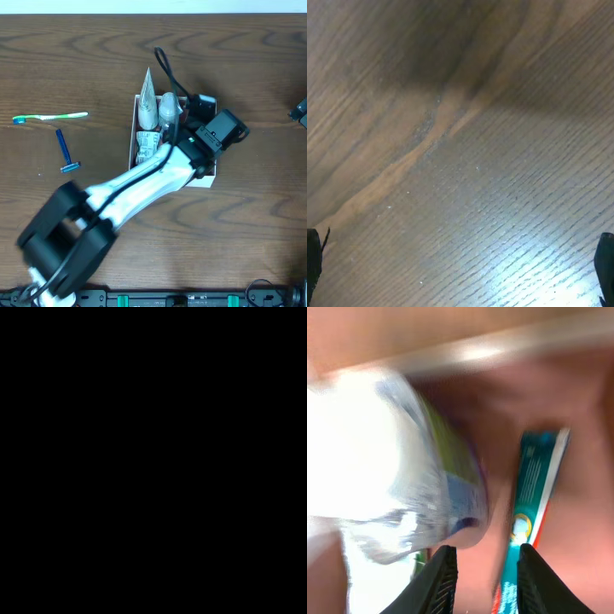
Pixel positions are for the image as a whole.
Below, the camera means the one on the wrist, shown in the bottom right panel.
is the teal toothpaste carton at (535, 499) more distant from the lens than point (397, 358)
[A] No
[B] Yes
A
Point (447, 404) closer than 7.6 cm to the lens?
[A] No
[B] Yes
A
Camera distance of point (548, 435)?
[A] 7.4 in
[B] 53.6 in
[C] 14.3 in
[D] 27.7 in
A
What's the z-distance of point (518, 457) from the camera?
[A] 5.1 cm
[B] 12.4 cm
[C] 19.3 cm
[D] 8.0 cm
C
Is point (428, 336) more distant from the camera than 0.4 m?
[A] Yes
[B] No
B
